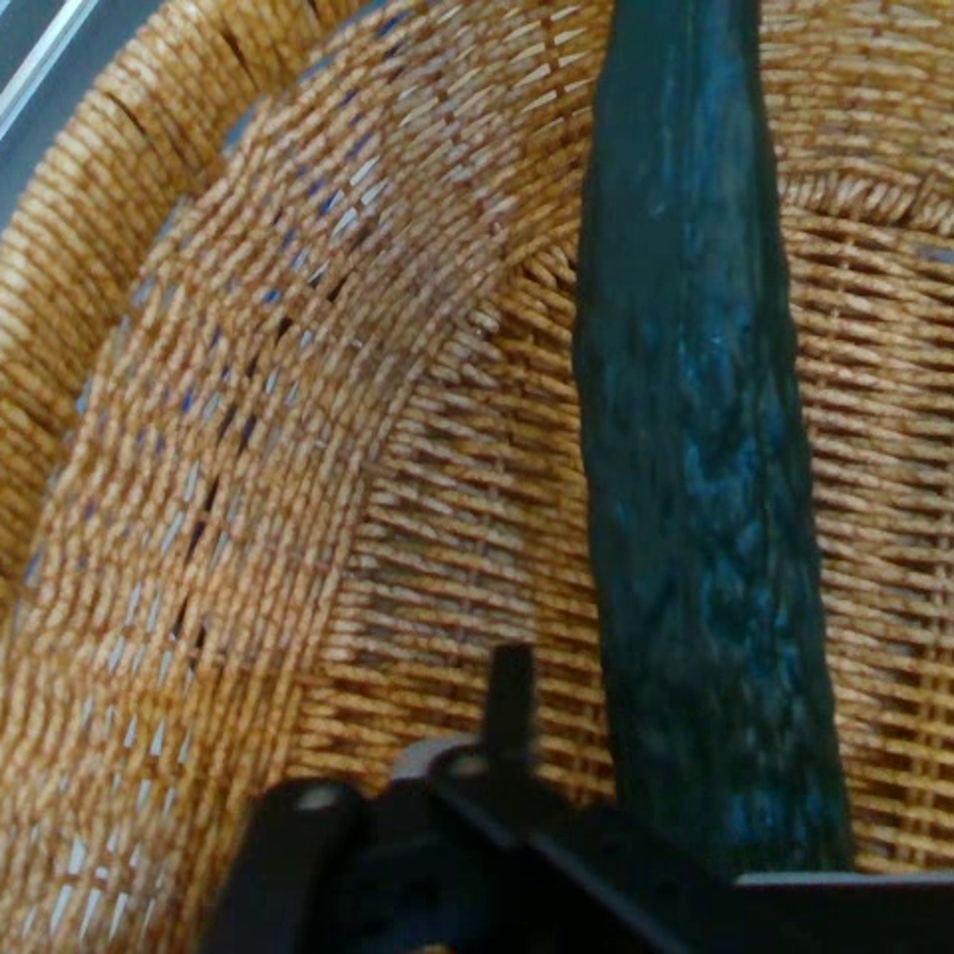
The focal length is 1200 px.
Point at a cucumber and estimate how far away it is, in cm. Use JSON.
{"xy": [702, 499], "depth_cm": 17.2}
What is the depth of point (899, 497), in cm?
23.1
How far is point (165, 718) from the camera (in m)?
0.213
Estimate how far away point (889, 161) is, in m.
0.244
